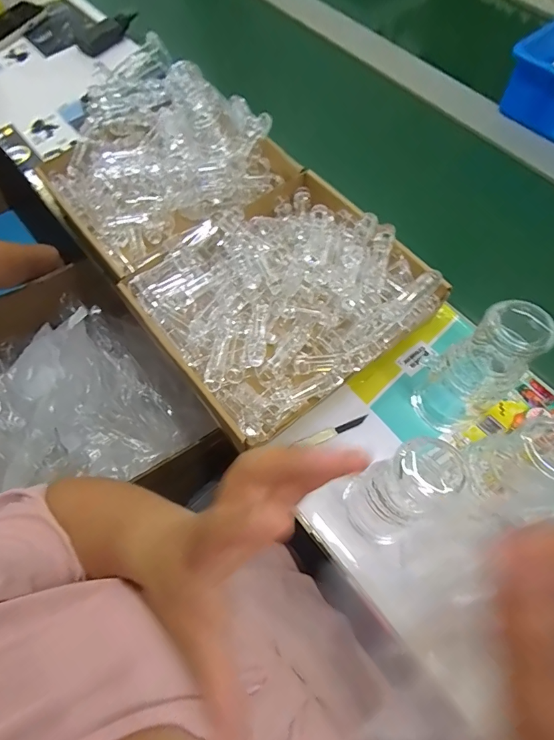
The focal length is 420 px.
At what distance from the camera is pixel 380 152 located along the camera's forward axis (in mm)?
1478

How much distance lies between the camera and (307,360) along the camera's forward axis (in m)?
0.51

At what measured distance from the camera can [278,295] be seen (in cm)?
54.1

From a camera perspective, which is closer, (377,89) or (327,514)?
(327,514)

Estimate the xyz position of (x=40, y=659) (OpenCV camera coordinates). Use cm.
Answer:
(-12.9, 15.8, 21.1)

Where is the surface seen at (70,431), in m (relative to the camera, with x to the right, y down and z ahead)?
(-0.343, 0.102, 0.665)

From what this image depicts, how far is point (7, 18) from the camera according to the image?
0.91 metres

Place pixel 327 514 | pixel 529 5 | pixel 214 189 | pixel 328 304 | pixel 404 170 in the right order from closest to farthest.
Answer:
pixel 327 514 < pixel 328 304 < pixel 214 189 < pixel 529 5 < pixel 404 170

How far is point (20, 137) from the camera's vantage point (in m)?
0.76

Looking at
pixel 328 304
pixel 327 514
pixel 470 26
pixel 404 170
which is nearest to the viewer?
pixel 327 514

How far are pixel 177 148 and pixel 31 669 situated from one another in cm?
59.3

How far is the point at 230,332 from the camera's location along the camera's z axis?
1.656ft

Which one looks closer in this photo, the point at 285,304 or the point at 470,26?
the point at 285,304

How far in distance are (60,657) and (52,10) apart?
49.16 inches

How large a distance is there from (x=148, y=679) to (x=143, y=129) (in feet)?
2.41

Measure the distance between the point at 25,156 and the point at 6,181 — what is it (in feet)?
1.40

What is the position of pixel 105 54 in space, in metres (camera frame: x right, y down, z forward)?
(-0.349, -0.633, 0.870)

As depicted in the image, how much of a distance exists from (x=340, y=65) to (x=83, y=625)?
60.70 inches

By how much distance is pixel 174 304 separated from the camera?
508mm

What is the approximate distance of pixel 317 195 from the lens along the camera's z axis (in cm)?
64.0

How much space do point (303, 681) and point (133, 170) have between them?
598mm

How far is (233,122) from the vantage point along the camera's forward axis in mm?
639

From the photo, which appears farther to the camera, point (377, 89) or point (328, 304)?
point (377, 89)
